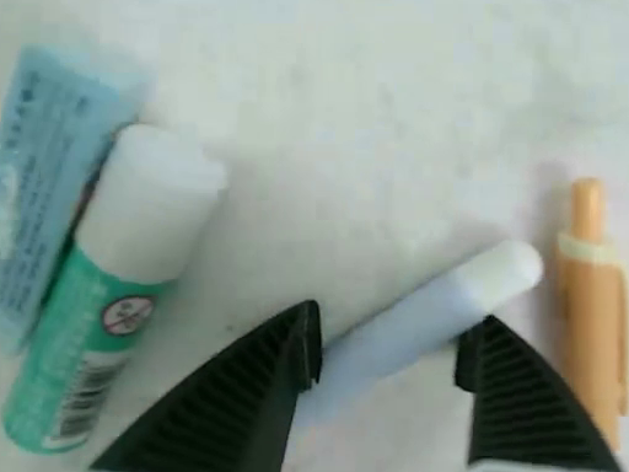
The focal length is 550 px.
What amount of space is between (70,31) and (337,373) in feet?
0.28

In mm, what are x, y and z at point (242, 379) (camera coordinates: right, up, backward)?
(-13, -26, -100)

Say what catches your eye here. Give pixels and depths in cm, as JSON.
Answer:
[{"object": "orange pen", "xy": [593, 301], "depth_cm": 10.2}, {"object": "glue stick", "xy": [116, 278], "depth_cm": 9.8}, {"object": "blue packet", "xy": [28, 191], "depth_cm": 9.4}, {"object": "pale pen", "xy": [434, 306], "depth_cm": 11.3}]

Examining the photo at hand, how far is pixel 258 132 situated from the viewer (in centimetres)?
10.5

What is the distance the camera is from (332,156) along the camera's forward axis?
0.346 feet

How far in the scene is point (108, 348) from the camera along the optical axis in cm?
10.7

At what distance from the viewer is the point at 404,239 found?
0.363ft

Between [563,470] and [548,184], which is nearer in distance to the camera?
[563,470]

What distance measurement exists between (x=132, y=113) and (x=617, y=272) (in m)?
0.09

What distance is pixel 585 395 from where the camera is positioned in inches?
4.43

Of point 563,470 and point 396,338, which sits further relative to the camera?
point 396,338

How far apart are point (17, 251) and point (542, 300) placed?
0.10 meters

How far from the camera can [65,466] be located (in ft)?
0.48

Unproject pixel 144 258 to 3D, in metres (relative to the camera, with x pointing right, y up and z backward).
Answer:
(-0.029, -0.004, -0.098)

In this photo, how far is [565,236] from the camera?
0.344 feet

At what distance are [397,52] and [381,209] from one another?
0.097 feet

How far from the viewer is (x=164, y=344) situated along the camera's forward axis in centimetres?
12.7
